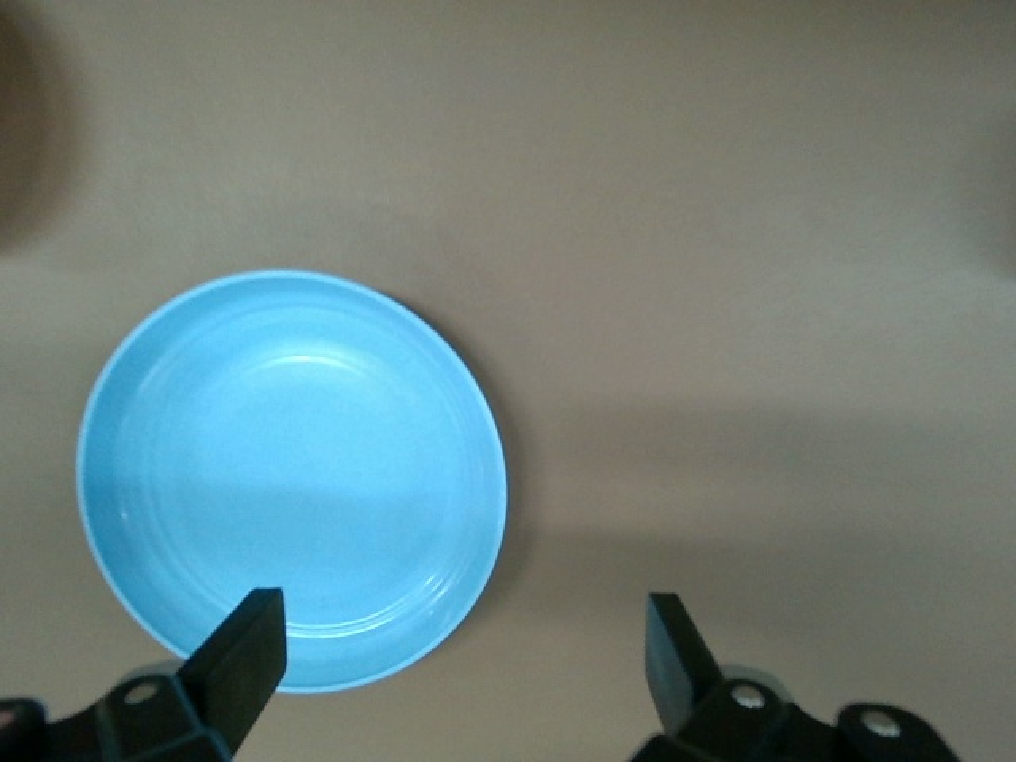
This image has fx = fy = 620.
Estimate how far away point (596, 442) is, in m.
0.299
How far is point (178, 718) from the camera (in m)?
0.099
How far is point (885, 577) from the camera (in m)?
0.302
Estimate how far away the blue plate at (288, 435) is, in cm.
28.4
